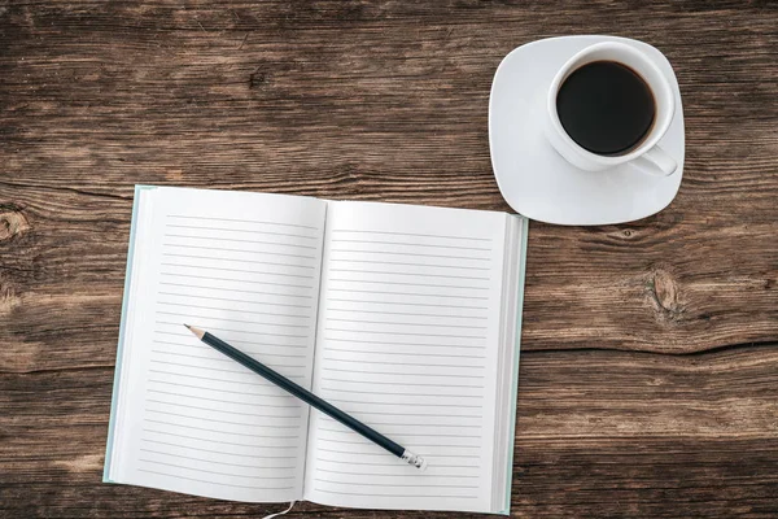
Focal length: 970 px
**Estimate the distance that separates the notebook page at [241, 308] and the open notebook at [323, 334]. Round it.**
About 6 centimetres.

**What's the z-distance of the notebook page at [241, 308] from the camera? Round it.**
Roughly 67 centimetres.

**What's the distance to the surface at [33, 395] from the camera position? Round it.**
Depth: 70 centimetres.

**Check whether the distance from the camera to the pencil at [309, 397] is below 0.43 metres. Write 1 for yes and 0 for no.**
0

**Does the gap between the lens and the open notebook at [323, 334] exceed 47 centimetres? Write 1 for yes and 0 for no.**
1

